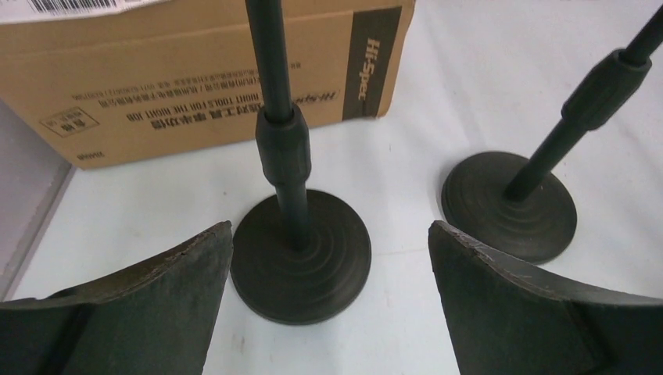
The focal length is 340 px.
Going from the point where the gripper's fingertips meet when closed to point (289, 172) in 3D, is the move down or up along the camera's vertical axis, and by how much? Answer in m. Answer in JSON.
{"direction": "up", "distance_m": 0.027}

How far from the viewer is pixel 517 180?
0.260 m

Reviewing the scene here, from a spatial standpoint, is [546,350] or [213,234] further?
[213,234]

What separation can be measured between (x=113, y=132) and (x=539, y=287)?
0.306m

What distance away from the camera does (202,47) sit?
0.759 ft

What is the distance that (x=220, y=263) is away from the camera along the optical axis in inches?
5.25

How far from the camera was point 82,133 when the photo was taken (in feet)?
0.862

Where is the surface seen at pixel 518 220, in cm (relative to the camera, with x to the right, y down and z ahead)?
(14.8, 2.6, 26.8)

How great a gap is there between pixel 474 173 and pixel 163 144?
0.276 metres

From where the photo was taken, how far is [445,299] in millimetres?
130

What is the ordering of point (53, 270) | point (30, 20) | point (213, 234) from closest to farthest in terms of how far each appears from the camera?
1. point (213, 234)
2. point (30, 20)
3. point (53, 270)

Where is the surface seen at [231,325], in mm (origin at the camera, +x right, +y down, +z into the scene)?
(-72, 96, 235)

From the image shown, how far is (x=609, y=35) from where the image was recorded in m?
0.451

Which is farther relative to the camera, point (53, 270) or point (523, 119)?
point (523, 119)

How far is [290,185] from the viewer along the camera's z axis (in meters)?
0.172

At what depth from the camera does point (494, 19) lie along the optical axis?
18.47 inches

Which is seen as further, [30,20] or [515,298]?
[30,20]

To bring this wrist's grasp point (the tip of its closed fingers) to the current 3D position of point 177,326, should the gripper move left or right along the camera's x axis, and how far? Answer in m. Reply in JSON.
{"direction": "left", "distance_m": 0.044}

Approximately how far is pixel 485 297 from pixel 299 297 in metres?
0.159

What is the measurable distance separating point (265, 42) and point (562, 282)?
112 mm

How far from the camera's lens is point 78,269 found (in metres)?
0.256

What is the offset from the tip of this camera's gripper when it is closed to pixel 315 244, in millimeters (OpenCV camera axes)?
(-12, 23, 102)

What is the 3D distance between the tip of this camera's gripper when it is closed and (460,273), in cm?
5.8

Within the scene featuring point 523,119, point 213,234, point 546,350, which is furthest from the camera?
point 523,119

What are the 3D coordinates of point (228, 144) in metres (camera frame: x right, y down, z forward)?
(-0.103, -0.043, 0.328)

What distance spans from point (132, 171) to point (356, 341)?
24.7 cm

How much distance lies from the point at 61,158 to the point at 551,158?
0.438 meters
